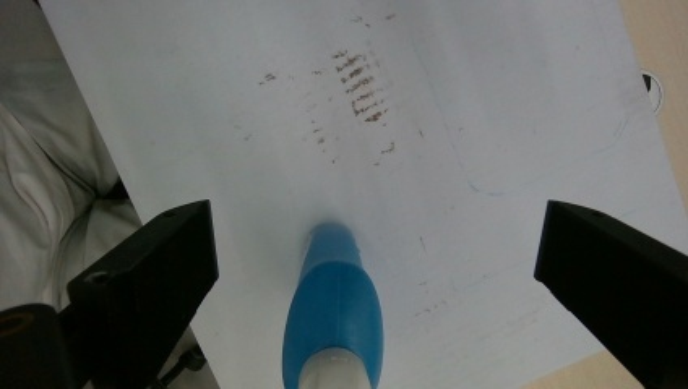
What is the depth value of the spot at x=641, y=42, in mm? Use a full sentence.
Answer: The spot at x=641, y=42 is at a depth of 352 millimetres.
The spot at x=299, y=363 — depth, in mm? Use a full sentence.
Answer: From the viewpoint of this photo, the spot at x=299, y=363 is 166 millimetres away.
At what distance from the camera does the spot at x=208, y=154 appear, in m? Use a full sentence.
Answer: The camera is separated from the spot at x=208, y=154 by 0.328 metres.
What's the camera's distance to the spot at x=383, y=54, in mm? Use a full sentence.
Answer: The camera is separated from the spot at x=383, y=54 by 330 millimetres.
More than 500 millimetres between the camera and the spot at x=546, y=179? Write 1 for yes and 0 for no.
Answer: 0
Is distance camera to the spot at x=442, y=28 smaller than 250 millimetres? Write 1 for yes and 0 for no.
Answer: 0
